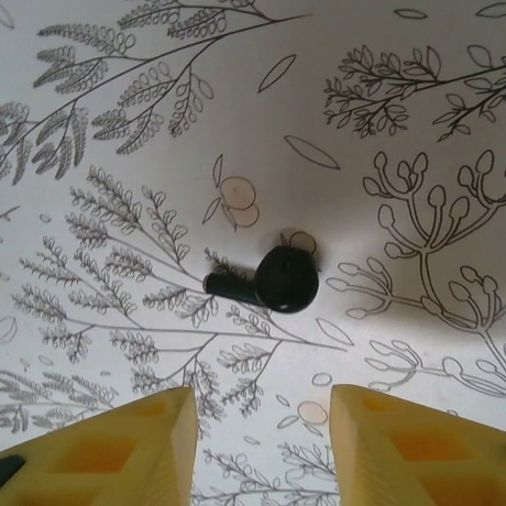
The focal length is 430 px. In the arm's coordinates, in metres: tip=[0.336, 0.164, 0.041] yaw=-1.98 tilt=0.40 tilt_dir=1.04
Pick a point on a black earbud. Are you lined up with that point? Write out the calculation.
Black earbud: pixel (283, 286)
Where the gripper would land: (302, 334)
Error right in the image ≈ -0.003 m
Error up in the image ≈ 0.019 m
Image right, in the arm's axes = (cos(yaw), sin(yaw)) = (cos(-1.98), sin(-1.98)) = (-0.398, -0.917)
Image up, in the arm's axes = (-sin(yaw), cos(yaw)) = (0.917, -0.398)
Move = error right × image right + error up × image up = -0.003 × (-0.398, -0.917) + 0.019 × (0.917, -0.398) = (0.019, -0.005) m
Target = tip + move = (0.336, 0.164) + (0.019, -0.005) = (0.355, 0.159) m
Distance to move = √(0.019² + (-0.005)²) = 0.01965 m
Lined up (within 0.02 m)? 0.01965 < 0.02, so yes
